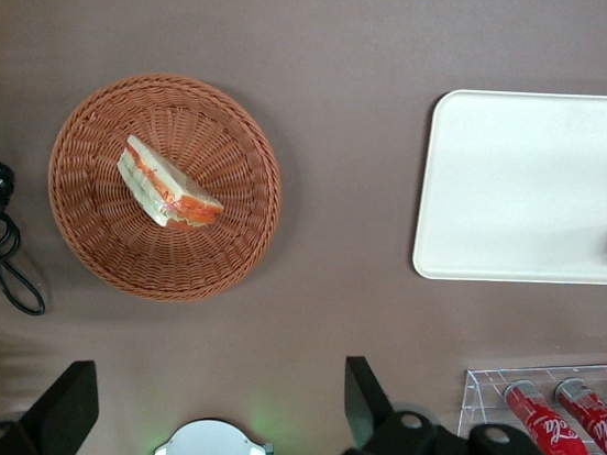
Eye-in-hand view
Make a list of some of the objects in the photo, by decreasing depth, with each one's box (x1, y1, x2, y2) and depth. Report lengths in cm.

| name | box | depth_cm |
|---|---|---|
| brown wicker basket | [49, 75, 280, 301] | 56.2 |
| sandwich | [118, 135, 224, 230] | 49.4 |

